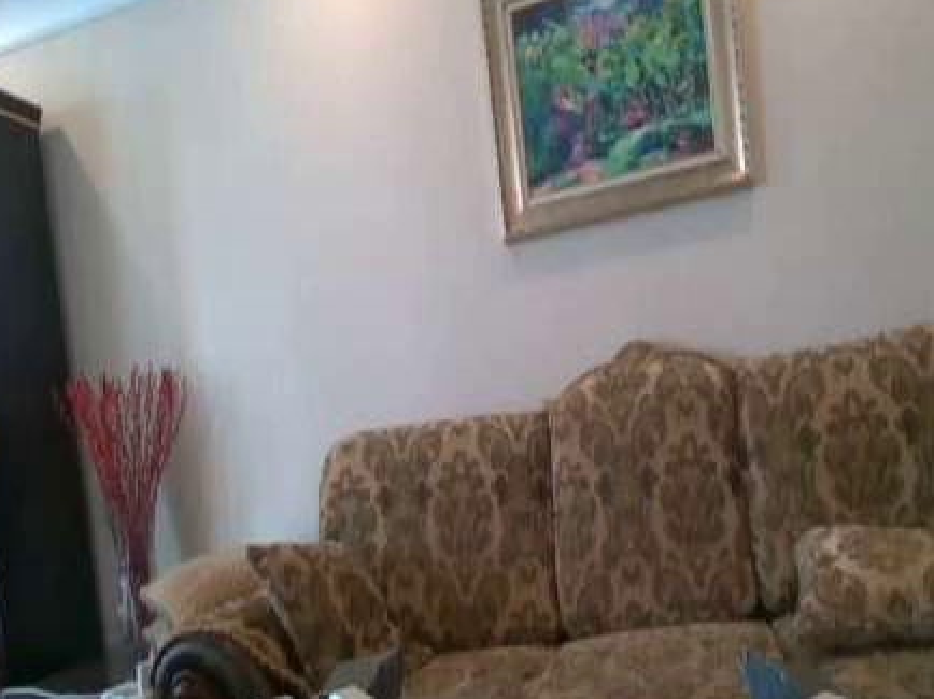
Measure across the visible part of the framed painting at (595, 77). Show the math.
Actual span ≈ 80.0 cm
Edge pixels: (491, 88), (745, 62)
Span in the image = √((745 - 491)² + (88 - 62)²) = 255 px
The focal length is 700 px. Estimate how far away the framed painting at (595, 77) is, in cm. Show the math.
Depth = focal length × actual span / span in the image = 700 × 80.0 / 255 = 219.6 cm
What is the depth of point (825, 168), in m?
2.092
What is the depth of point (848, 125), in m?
2.072
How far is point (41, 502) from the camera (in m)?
2.536
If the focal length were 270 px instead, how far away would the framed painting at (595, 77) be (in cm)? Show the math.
Depth = focal length × actual span / span in the image = 270 × 80.0 / 255 = 84.7 cm
